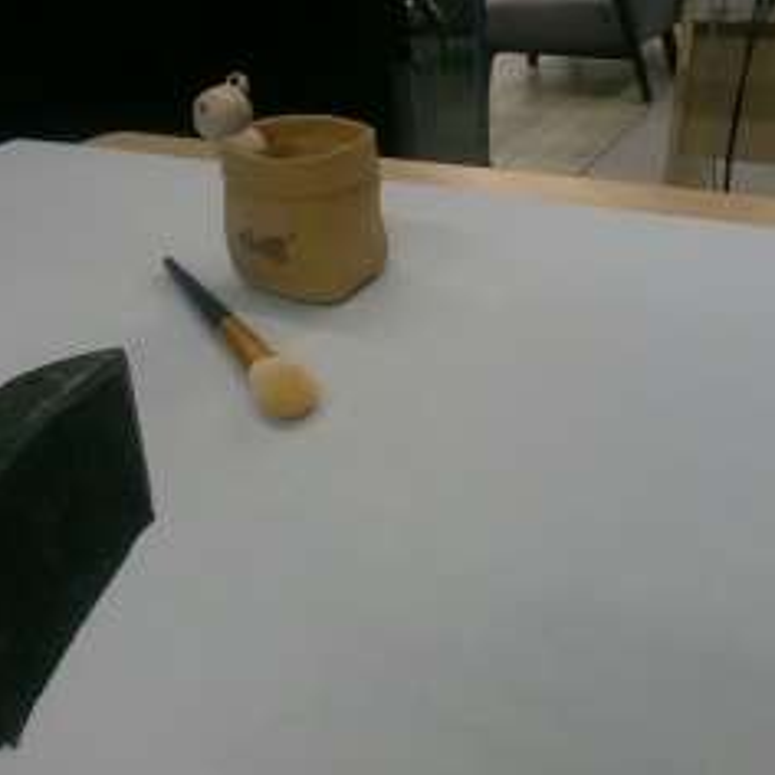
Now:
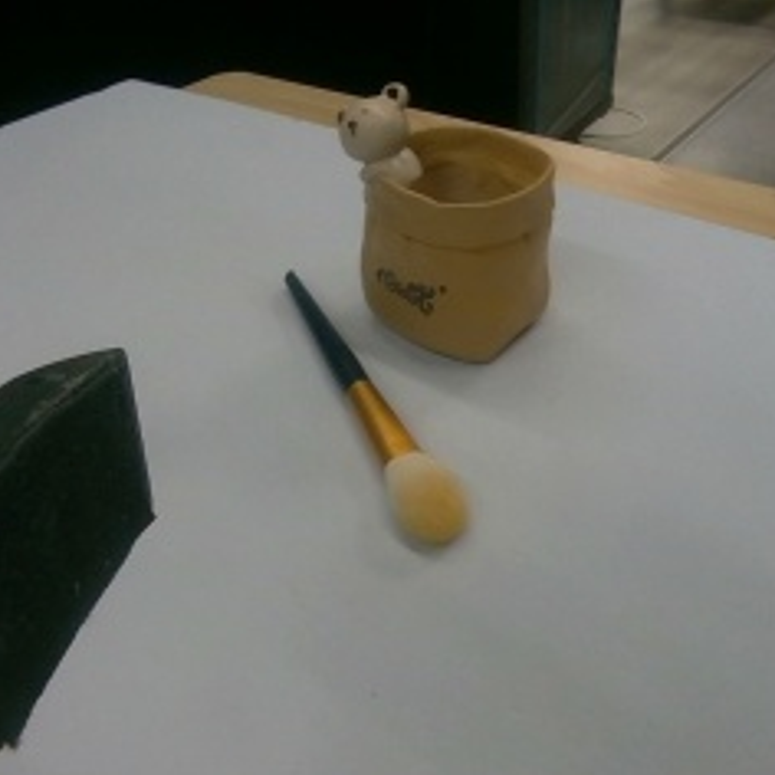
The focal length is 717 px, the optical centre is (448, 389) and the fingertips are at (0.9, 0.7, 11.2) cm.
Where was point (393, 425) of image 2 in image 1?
[254, 343]
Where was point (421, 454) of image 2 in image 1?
[278, 358]
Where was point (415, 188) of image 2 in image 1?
[259, 154]
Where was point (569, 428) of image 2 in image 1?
[408, 338]
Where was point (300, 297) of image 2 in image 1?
[178, 275]
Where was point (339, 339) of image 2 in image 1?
[212, 297]
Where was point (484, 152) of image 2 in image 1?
[320, 135]
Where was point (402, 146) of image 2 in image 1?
[248, 124]
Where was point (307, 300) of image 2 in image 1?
[183, 276]
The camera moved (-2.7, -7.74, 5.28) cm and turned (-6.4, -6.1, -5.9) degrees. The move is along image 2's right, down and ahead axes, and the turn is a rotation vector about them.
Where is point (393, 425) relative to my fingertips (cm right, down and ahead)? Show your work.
Same point in image 1: (254, 343)
Lens distortion: small
Without the rotation = (254, 343) rotated by (6.4, 6.1, 5.9) degrees = (341, 248)
Parallax in y = 248 - 425 = -177 px
Pixels from centre = 248 - 389 = -141 px
Depth = (focal length * move down - pixels from centre * move ahead) / parallax = (717 * (-7.74) - (-141) * 5.28) / (-177) = (-5549.58 - (-744.48)) / (-177) = -4805.1 / (-177) = 27.1 cm
Right of the camera = (x - centre x) * depth / focal length = (393 - 448) * 27.1 / 717 = -2.1 cm
Down from the camera = (y - centre y) * depth / focal length = (425 - 389) * 27.1 / 717 = 1.4 cm
Offset = (right, down, depth) - fingertips = (-2.1, 1.4, 27.1) - (0.9, 0.7, 11.2) = (-3.0, 0.7, 15.9) cm
Would the fingertips close on that exact spot? no
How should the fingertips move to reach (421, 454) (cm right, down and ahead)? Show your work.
Same point in image 1: (278, 358)
Lens distortion: small
Without the rotation = (278, 358) rotated by (6.4, 6.1, 5.9) degrees = (363, 265)
Parallax in y = 265 - 454 = -189 px
Pixels from centre = 265 - 389 = -124 px
Depth = (focal length * move down - pixels from centre * move ahead) / parallax = (717 * (-7.74) - (-124) * 5.28) / (-189) = (-5549.58 - (-654.72)) / (-189) = -4894.86 / (-189) = 25.9 cm
Right of the camera = (x - centre x) * depth / focal length = (421 - 448) * 25.9 / 717 = -1.0 cm
Down from the camera = (y - centre y) * depth / focal length = (454 - 389) * 25.9 / 717 = 2.3 cm
Offset = (right, down, depth) - fingertips = (-1.0, 2.3, 25.9) - (0.9, 0.7, 11.2) = (-1.9, 1.6, 14.7) cm
Would the fingertips close on that exact spot? no
